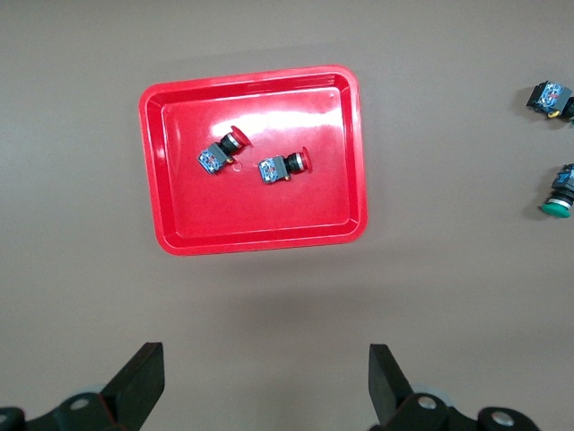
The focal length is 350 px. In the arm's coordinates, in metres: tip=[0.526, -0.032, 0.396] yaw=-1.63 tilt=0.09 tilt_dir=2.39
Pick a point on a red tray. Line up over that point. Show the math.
Red tray: at (288, 109)
Going straight down, the gripper lands at: (297, 219)
Gap right in the picture ~ -0.011 m
Gap up in the picture ~ 0.171 m
Picture right, in the arm's axes = (cos(yaw), sin(yaw)) = (cos(-1.63), sin(-1.63)) = (-0.059, -0.998)
Picture up, in the arm's axes = (-sin(yaw), cos(yaw)) = (0.998, -0.059)
Move = gap right * picture right + gap up * picture up = -0.011 * (-0.059, -0.998) + 0.171 * (0.998, -0.059) = (0.171, 0.001) m
New position = tip + move = (0.526, -0.032) + (0.171, 0.001) = (0.697, -0.031) m
Length of the move = sqrt(0.171**2 + 0.001**2) = 0.171 m
Lined up already (within 0.02 m)? 0.171 >= 0.02, so no
